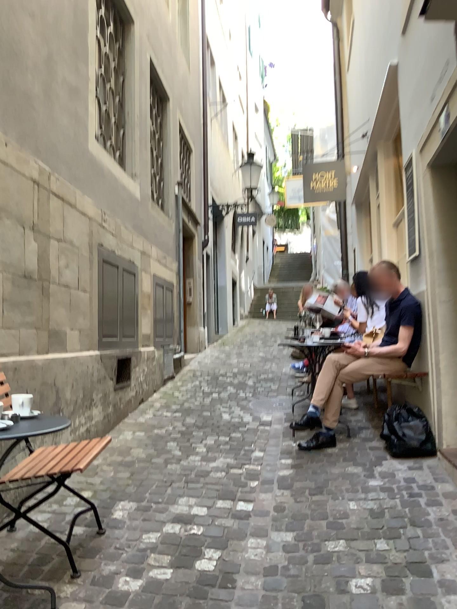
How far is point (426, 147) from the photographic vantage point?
3.36 meters

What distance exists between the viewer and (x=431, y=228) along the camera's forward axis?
3494mm

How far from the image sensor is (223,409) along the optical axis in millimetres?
4980

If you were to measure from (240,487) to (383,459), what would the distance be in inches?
39.6

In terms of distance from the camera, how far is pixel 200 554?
232 cm

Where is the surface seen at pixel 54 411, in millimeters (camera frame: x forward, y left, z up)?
(3311, 1139, -710)

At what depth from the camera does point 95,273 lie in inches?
160

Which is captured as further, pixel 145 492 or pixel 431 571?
pixel 145 492

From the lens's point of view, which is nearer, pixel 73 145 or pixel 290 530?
pixel 290 530

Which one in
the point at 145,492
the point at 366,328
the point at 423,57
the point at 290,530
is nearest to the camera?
the point at 290,530

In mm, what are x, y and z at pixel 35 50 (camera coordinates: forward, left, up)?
(3182, 1214, 1585)

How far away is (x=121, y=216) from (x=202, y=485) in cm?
275

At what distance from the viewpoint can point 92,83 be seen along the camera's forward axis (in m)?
4.18

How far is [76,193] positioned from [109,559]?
8.16 feet

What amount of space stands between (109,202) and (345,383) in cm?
256

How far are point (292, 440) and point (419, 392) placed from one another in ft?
3.31

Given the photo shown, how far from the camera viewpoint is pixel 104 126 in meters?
4.57

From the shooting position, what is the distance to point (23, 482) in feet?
7.15

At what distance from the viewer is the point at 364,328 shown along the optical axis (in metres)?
4.80

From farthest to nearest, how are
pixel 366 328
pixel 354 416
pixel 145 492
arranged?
pixel 366 328, pixel 354 416, pixel 145 492

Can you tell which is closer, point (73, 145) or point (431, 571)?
point (431, 571)

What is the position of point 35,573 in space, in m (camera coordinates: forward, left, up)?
(2.14, 0.82, -1.14)

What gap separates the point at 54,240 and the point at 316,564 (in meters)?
2.47
